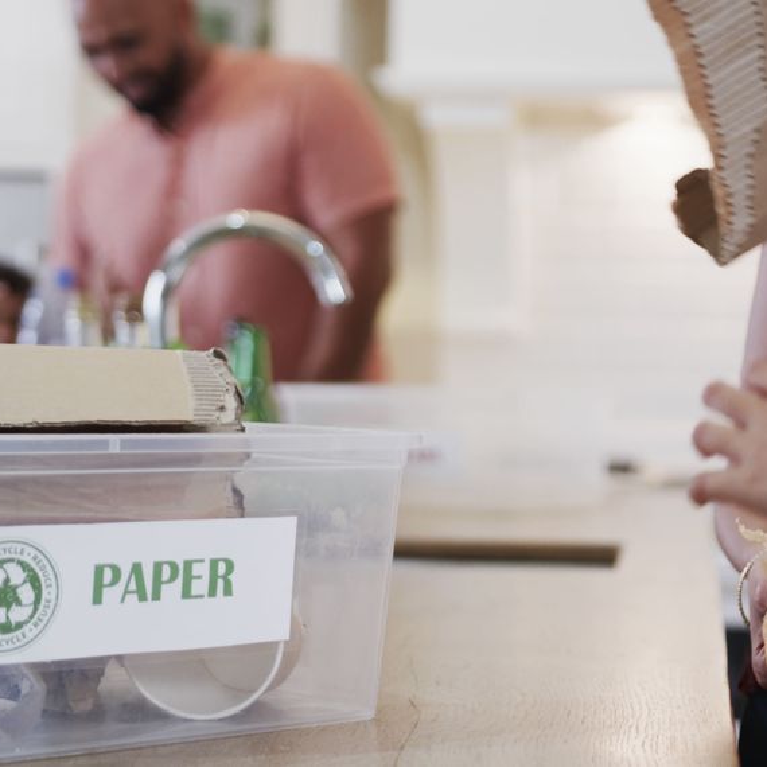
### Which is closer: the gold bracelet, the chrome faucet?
the gold bracelet

